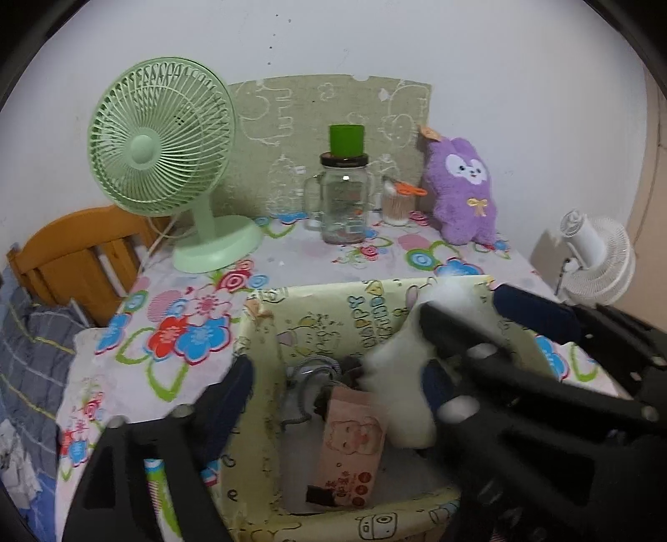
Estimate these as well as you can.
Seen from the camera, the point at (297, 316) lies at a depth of 18.3 centimeters.
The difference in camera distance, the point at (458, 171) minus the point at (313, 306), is 20.3 centimeters.
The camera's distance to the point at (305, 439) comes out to 17.6 centimeters.
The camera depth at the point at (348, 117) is 39.5 centimeters.
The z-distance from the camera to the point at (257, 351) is 15.7 centimeters.
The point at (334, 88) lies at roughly 35.5 centimeters from the camera.
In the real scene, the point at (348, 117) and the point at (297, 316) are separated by 40.4 centimeters, point to point.
